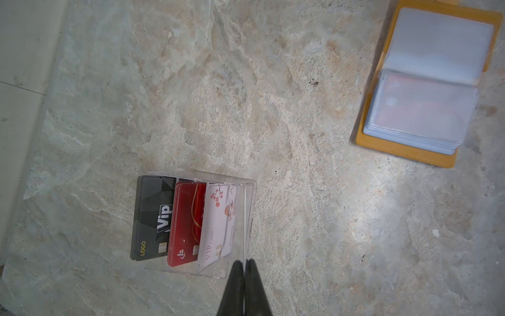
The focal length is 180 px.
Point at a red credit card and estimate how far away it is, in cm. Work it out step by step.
Location: (190, 191)
Opposite edges: (181, 264), (191, 182)
Size in the image = sqrt((191 - 181)^2 + (264 - 182)^2) = 83 px
Real size: about 8.7 cm
Depth = focal length * real size / size in the image = 180 * 8.7 / 83 = 18.9 cm
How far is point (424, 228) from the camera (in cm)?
20.7
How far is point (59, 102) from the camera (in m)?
0.285
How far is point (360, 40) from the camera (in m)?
0.212
